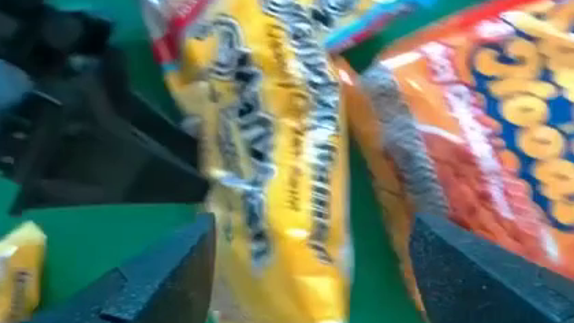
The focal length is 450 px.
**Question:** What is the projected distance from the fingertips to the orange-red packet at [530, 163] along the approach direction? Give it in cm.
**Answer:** Close to 5.0 cm.

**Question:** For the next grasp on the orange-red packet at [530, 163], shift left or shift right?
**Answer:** Right, judging by the image.

